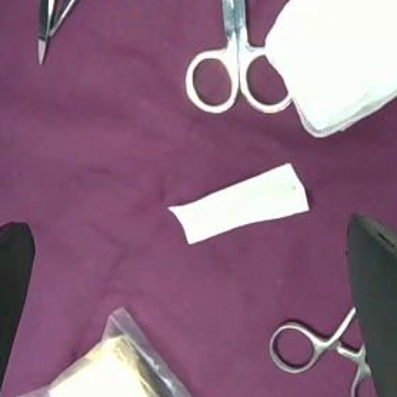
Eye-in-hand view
Can I get the width of the small white strip near x=240, y=203 in cm?
2.0 centimetres
